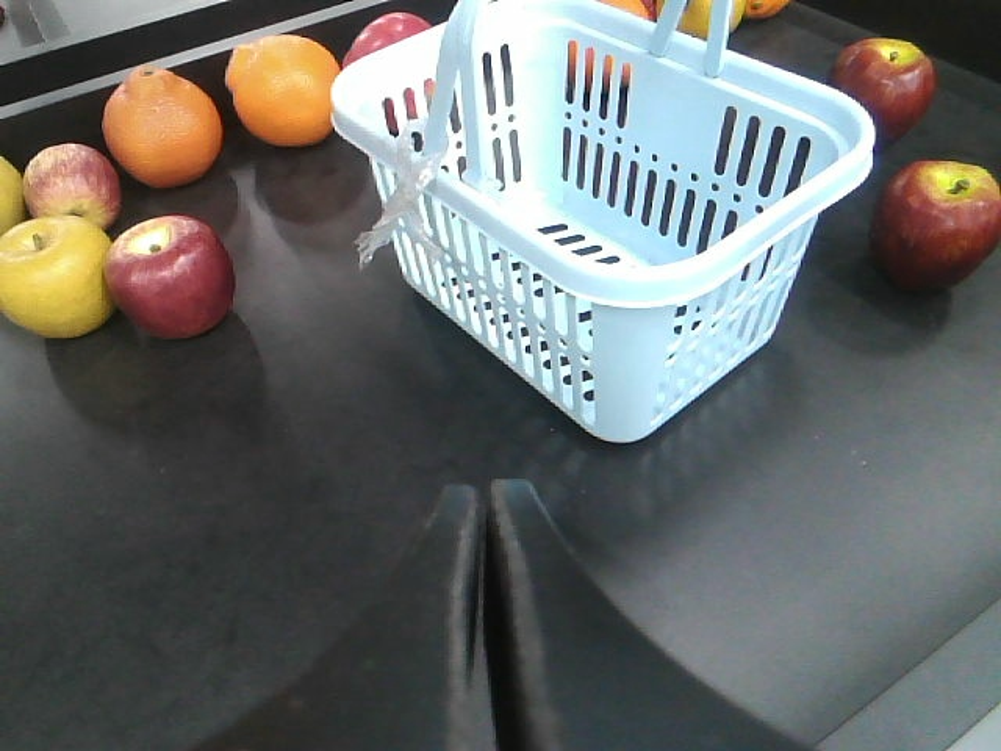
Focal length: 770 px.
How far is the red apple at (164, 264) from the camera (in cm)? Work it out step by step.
True span ≈ 8.3 cm
Edge pixels: (139, 224), (204, 330)
Apparent span = √((204 − 139)² + (330 − 224)²) = 124 px
Depth = focal length × true span ÷ apparent span = 770 × 8.3 ÷ 124 = 51.5 cm
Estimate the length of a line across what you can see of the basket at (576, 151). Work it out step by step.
True span ≈ 27.8 cm
Edge pixels: (424, 32), (780, 312)
Apparent span = √((780 − 424)² + (312 − 32)²) = 453 px
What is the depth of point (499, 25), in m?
0.505
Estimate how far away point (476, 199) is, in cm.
37.0
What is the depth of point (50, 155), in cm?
60.3
